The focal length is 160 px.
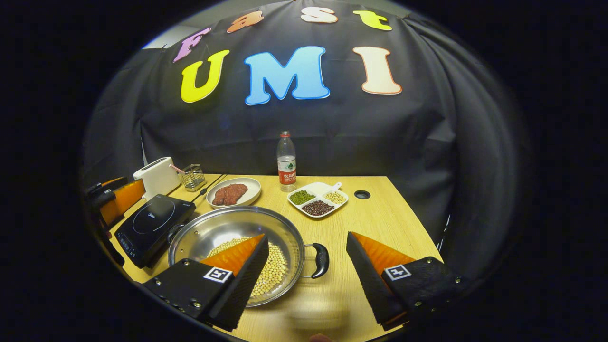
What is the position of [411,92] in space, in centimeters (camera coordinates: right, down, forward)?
(43.1, -37.9, 41.5)

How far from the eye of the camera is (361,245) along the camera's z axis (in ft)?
0.363

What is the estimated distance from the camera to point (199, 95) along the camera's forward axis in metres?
0.522

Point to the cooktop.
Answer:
(152,225)

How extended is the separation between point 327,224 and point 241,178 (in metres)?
0.411

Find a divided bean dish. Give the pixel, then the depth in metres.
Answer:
(317, 202), 0.447 metres

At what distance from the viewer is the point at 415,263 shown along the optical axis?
6.2cm

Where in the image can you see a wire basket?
(192, 177)

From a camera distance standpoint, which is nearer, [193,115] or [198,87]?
[198,87]

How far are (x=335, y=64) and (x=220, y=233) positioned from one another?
0.740m

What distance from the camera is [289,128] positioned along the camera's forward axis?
59.1 cm

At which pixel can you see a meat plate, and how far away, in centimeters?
[233,193], 49.9 centimeters

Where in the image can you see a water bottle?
(286,162)

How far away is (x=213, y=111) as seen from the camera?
0.575 meters

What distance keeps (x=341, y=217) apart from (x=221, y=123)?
0.673m

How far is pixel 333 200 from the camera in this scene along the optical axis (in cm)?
44.7

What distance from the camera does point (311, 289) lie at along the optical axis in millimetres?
198

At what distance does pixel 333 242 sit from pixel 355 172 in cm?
38.7

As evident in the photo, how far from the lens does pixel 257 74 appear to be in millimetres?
492

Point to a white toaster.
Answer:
(155,177)

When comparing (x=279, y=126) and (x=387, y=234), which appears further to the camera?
(x=279, y=126)

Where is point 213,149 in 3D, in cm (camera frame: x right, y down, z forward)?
(-45.9, -14.4, 66.1)

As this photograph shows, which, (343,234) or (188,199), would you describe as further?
(188,199)
